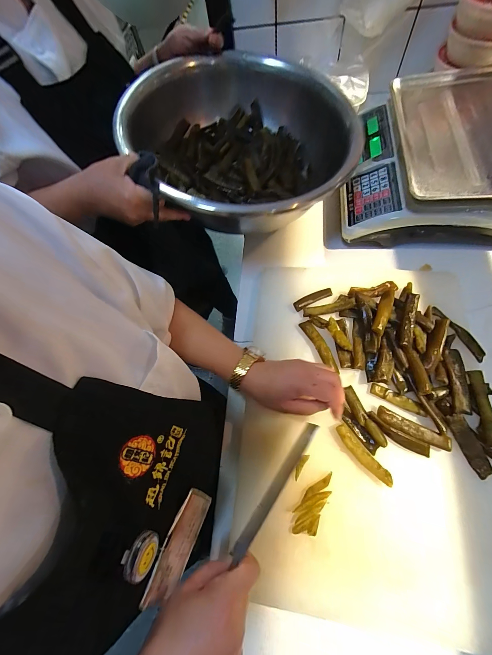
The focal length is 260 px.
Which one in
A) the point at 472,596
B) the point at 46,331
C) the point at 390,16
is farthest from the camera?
the point at 390,16

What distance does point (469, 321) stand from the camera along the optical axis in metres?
0.430

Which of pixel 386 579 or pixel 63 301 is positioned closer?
pixel 63 301

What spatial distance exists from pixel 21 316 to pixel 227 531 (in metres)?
0.336

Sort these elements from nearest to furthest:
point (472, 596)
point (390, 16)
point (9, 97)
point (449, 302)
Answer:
point (472, 596) → point (9, 97) → point (449, 302) → point (390, 16)

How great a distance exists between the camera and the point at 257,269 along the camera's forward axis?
498mm

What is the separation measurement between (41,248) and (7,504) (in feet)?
0.537

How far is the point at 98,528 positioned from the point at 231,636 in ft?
0.459

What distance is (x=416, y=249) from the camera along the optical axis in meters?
0.489

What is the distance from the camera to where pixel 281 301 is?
45.6 centimetres

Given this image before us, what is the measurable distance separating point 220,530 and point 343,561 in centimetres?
15.1

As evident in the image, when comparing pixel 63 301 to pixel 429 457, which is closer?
pixel 63 301

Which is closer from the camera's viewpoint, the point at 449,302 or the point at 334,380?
the point at 334,380

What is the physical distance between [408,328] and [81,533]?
1.395ft

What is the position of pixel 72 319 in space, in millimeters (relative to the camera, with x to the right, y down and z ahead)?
(-128, -6, 195)

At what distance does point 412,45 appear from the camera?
2.048 feet

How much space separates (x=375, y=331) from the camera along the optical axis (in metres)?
0.394

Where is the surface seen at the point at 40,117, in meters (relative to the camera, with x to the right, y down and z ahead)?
(-0.278, -0.285, 0.356)

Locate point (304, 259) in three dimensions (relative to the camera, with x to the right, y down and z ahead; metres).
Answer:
(0.118, -0.137, 0.532)

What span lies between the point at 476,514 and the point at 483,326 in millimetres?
273

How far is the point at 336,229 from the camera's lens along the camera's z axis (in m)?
0.542

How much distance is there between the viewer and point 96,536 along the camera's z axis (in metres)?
0.186

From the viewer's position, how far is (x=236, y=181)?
508 millimetres
